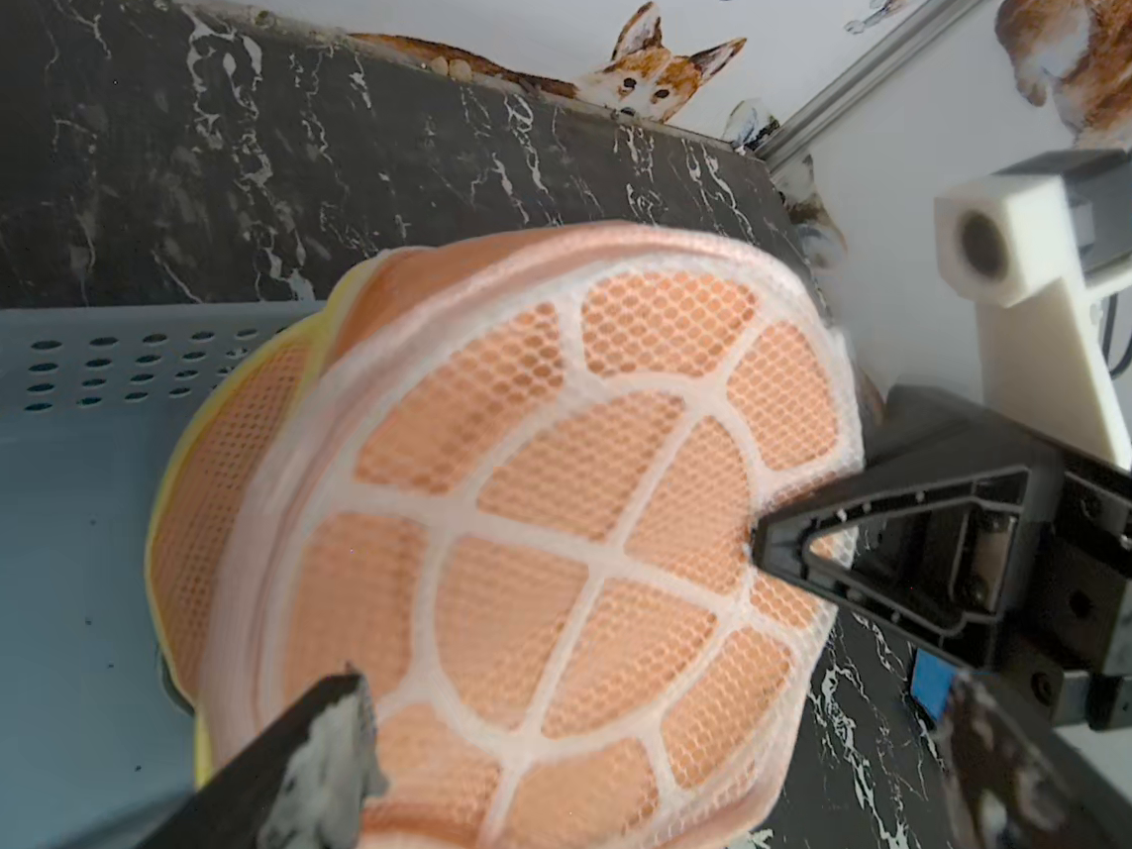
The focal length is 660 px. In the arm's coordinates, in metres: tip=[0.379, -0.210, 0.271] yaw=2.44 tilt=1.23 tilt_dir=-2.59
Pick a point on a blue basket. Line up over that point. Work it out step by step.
Blue basket: at (6, 733)
Spot straight below the gripper: (405, 763)
Offset right in the picture ≈ -0.070 m
Offset up in the picture ≈ 0.016 m
Picture right, in the arm's axes = (cos(yaw), sin(yaw)) = (cos(2.44), sin(2.44)) = (-0.764, 0.645)
Picture up, in the arm's axes = (-sin(yaw), cos(yaw)) = (-0.645, -0.764)
Move = offset right · picture right + offset up · picture up = -0.070 · (-0.764, 0.645) + 0.016 · (-0.645, -0.764) = (0.043, -0.057) m
Goal = tip + move = (0.379, -0.210) + (0.043, -0.057) = (0.422, -0.267) m
Length of the move = √(0.043² + (-0.057)²) = 0.071 m
Already lined up (within 0.02 m)? 0.071 ≥ 0.02, so no
